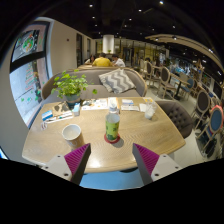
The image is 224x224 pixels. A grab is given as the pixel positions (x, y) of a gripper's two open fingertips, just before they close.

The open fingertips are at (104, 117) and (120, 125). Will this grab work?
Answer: Yes

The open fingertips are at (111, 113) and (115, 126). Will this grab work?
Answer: No

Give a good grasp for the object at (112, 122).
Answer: [[107, 112], [120, 122]]

